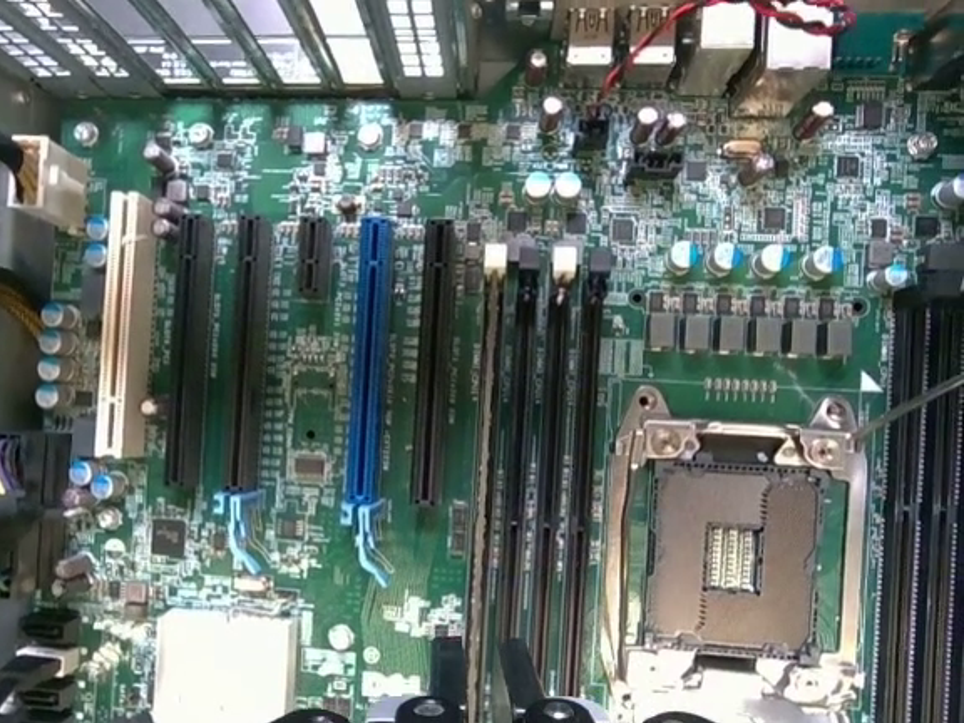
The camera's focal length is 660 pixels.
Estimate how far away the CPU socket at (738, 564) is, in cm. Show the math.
True size ≈ 7.8 cm
Opposite edges: (605, 557), (862, 571)
Apparent size = √((862 - 605)² + (571 - 557)²) = 257 px
Depth = focal length × true size / apparent size = 660 × 7.8 / 257 = 20.0 cm
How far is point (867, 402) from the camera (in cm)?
20.1
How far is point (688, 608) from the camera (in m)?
0.204
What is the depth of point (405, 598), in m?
0.215
